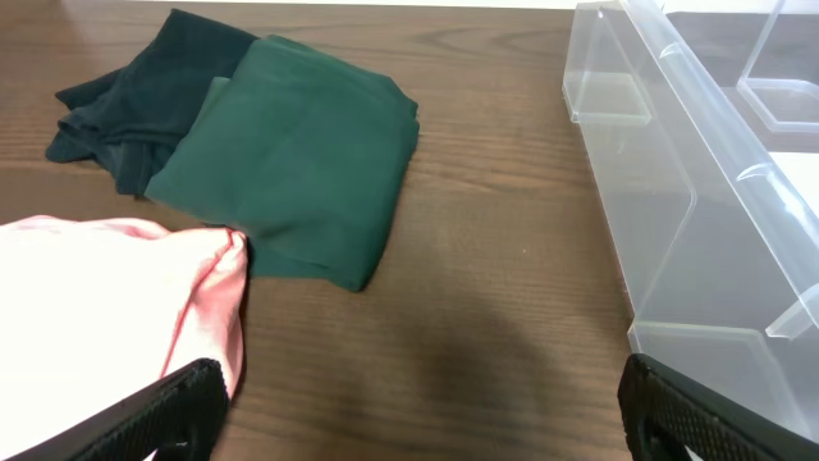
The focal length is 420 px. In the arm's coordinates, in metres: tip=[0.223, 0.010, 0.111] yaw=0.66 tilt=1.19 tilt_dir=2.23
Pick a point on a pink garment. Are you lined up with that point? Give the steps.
Pink garment: pixel (115, 295)
Spot straight below the gripper: below the picture
Gap right in the picture ≈ -0.142 m
Gap up in the picture ≈ 0.070 m
Picture right, in the arm's axes = (cos(yaw), sin(yaw)) = (cos(0.66), sin(0.66)) = (0.790, 0.613)
Picture up, in the arm's axes = (-sin(yaw), cos(yaw)) = (-0.613, 0.790)
Move = gap right × picture right + gap up × picture up = -0.142 × (0.790, 0.613) + 0.070 × (-0.613, 0.790) = (-0.155, -0.032) m
Target = tip + move = (0.223, 0.010) + (-0.155, -0.032) = (0.068, -0.022) m
Length of the move = √((-0.155)² + (-0.032)²) = 0.158 m
Lined up (within 0.02 m)? 0.158 ≥ 0.02, so no
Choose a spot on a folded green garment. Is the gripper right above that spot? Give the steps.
Folded green garment: pixel (301, 161)
Spot straight below the gripper: below the picture
Gap right in the picture ≈ -0.065 m
Gap up in the picture ≈ 0.154 m
Picture right, in the arm's axes = (cos(yaw), sin(yaw)) = (cos(0.66), sin(0.66)) = (0.790, 0.613)
Picture up, in the arm's axes = (-sin(yaw), cos(yaw)) = (-0.613, 0.790)
Move = gap right × picture right + gap up × picture up = -0.065 × (0.790, 0.613) + 0.154 × (-0.613, 0.790) = (-0.146, 0.082) m
Target = tip + move = (0.223, 0.010) + (-0.146, 0.082) = (0.077, 0.092) m
Length of the move = √((-0.146)² + 0.082²) = 0.167 m
Lined up (within 0.02 m)? 0.167 ≥ 0.02, so no
